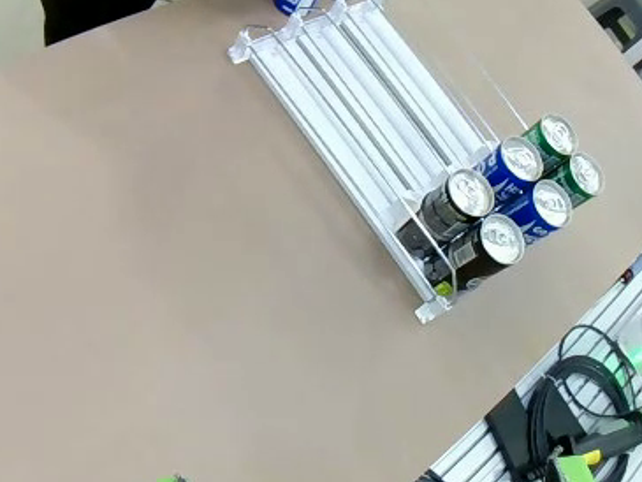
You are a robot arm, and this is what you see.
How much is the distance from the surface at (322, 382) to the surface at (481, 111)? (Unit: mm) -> 438
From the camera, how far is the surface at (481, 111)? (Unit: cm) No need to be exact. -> 83
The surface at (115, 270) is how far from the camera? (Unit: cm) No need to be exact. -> 58
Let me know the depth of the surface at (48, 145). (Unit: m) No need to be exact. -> 0.59
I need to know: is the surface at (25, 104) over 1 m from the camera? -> No.
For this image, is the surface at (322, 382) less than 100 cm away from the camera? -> Yes.
